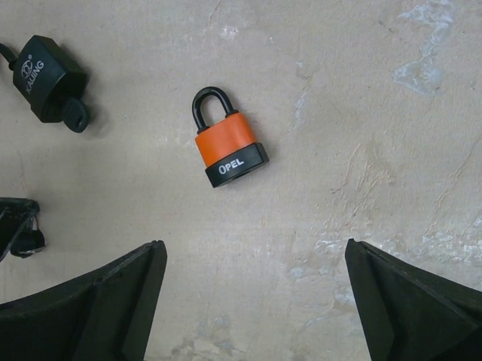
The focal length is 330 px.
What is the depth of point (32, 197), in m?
0.326
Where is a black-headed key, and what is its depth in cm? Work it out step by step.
Location: (75, 114)
Edge pixels: (64, 104), (86, 126)
Apparent size = √((86 - 64)² + (126 - 104)²) = 31 px
Real size ≈ 2.7 cm
Depth = focal length × real size / apparent size = 330 × 2.7 / 31 = 28.7 cm
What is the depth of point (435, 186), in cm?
22.4
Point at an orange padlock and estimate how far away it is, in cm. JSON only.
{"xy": [228, 147], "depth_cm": 23.6}
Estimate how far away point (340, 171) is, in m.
0.239
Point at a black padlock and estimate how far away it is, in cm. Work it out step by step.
Location: (44, 71)
Edge pixels: (25, 98), (49, 39)
Apparent size = √((49 - 25)² + (98 - 39)²) = 64 px
Real size ≈ 5.4 cm
Depth = focal length × real size / apparent size = 330 × 5.4 / 64 = 27.8 cm
